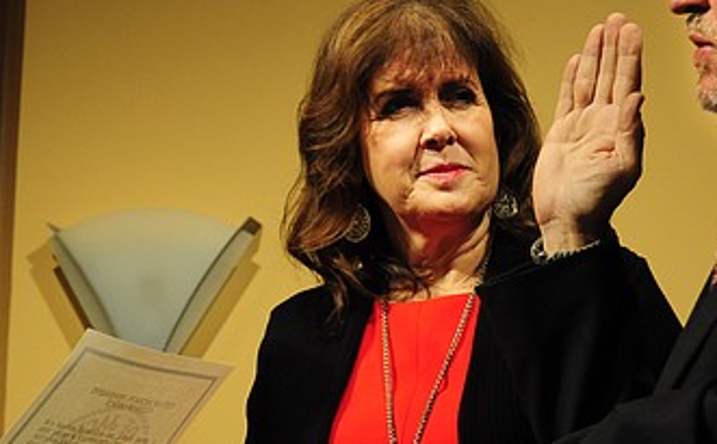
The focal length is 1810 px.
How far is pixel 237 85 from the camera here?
424cm

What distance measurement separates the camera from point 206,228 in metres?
4.15

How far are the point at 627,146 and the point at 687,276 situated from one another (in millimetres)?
1769

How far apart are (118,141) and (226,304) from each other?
1.57 feet

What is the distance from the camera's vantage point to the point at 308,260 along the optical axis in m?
2.83

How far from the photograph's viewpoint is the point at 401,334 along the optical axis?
2654 mm

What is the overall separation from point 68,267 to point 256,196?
469 mm

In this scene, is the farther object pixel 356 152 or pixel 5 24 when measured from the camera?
pixel 5 24

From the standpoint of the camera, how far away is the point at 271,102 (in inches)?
166

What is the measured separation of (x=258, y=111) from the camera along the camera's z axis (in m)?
4.22

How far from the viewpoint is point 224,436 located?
4.08 metres

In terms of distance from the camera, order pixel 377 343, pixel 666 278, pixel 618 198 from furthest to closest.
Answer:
pixel 666 278 > pixel 377 343 > pixel 618 198

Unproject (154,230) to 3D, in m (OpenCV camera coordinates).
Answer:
(-0.47, 0.02, 4.17)

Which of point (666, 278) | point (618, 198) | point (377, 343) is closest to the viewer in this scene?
point (618, 198)

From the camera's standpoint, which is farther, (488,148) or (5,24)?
(5,24)

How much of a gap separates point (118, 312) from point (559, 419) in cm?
211

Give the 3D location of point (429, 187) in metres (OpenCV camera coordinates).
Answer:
(0.11, -0.05, 2.70)

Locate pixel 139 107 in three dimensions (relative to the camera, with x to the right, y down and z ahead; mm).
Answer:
(-519, -272, 4281)

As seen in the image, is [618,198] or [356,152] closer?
[618,198]

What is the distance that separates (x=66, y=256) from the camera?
165 inches

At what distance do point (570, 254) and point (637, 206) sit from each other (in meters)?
1.83

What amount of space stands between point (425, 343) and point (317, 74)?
0.52m

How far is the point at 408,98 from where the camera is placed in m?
2.79
